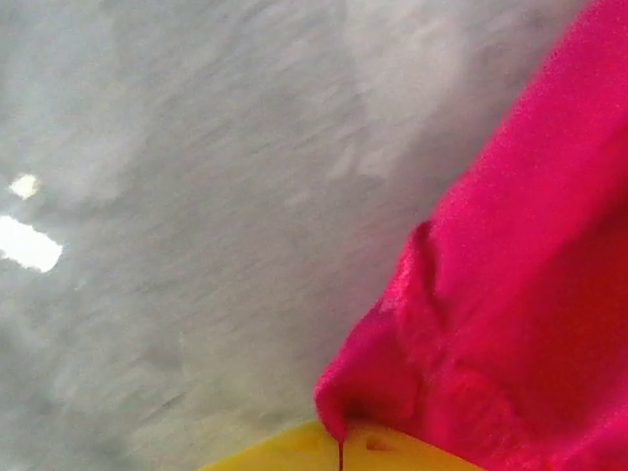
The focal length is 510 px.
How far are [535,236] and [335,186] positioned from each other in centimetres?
3.2

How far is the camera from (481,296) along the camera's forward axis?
0.261 ft

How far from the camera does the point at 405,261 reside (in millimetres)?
80

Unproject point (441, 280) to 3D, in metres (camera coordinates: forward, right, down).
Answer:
(0.079, 0.020, 0.007)

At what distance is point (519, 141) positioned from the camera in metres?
0.075

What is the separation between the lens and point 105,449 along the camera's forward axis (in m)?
0.084

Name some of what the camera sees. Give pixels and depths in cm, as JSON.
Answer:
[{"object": "t-shirt", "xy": [584, 270], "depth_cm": 8.2}]

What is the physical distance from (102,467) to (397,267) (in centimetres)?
6.1

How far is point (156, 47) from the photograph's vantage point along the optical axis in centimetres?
6.7

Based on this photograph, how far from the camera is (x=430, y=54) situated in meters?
0.072

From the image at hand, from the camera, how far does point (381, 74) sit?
7.2 centimetres

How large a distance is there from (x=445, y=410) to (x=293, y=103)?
0.056 metres

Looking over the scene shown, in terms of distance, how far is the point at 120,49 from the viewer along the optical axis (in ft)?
0.218

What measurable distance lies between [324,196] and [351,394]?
0.033 m

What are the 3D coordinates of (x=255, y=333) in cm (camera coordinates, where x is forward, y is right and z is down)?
(8.2, -0.9, 1.6)
